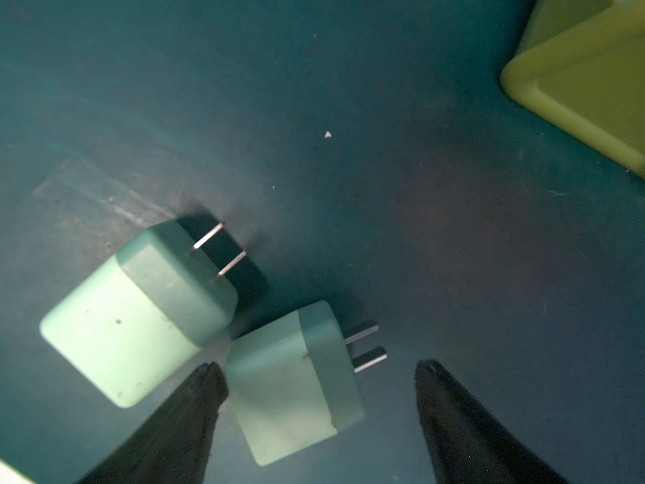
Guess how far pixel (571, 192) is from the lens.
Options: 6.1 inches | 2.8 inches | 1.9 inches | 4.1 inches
6.1 inches
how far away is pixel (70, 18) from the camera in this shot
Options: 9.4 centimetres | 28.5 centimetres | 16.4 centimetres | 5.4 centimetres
9.4 centimetres
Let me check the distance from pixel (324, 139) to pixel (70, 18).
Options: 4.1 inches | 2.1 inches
4.1 inches
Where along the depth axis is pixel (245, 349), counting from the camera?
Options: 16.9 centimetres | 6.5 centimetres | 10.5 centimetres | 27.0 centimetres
10.5 centimetres
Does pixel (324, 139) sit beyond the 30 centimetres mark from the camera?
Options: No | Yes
No
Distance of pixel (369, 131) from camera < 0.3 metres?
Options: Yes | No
Yes
